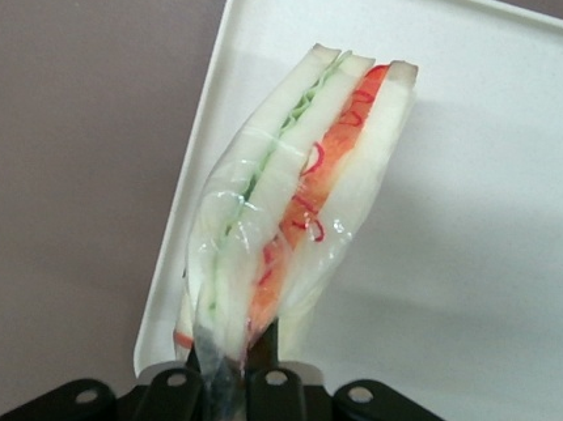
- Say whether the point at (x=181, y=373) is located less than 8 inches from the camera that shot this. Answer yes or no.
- yes
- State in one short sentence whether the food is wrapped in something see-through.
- Yes, it is in clear plastic wrapping.
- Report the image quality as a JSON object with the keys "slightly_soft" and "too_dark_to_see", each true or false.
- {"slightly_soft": true, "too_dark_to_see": false}
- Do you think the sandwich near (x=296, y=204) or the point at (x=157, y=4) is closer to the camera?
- the sandwich near (x=296, y=204)
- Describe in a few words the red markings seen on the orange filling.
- Thin, curved red strips
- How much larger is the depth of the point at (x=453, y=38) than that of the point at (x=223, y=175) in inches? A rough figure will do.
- 3 inches
